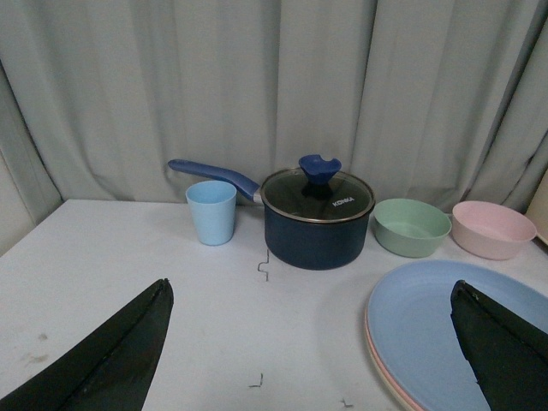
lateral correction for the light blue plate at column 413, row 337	Right
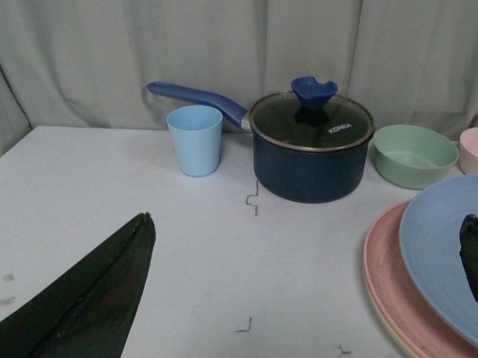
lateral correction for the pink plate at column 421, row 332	Right
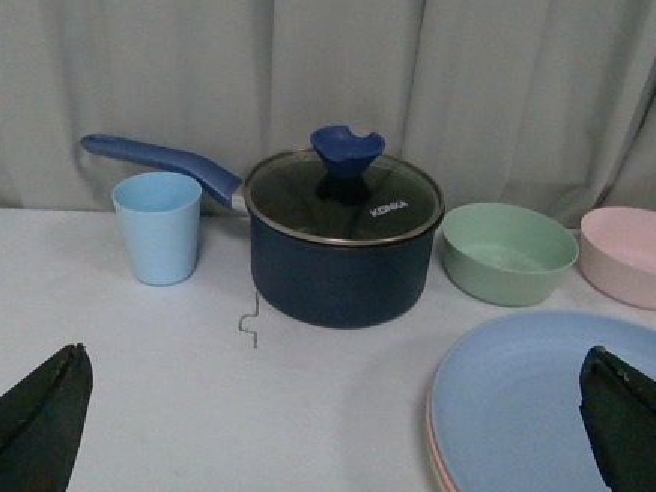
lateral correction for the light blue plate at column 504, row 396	Right
